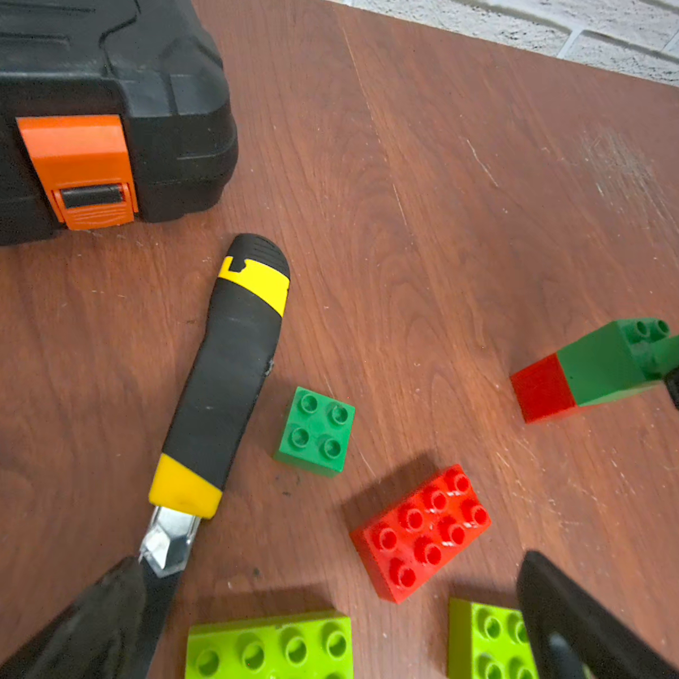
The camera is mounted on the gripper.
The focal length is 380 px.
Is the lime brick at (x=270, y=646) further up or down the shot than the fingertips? Down
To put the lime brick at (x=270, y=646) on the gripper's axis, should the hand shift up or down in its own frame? Down
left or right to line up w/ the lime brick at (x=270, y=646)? Left
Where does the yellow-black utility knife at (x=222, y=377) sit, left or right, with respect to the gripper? Left
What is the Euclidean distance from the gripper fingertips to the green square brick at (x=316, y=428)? 8.8 centimetres
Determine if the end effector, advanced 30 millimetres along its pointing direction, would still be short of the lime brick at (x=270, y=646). No
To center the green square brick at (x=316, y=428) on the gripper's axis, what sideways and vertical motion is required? Left: 0.9 centimetres and down: 2.6 centimetres
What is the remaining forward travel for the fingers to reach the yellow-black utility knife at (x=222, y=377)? 9.3 centimetres
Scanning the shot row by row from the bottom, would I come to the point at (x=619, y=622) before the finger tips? Yes
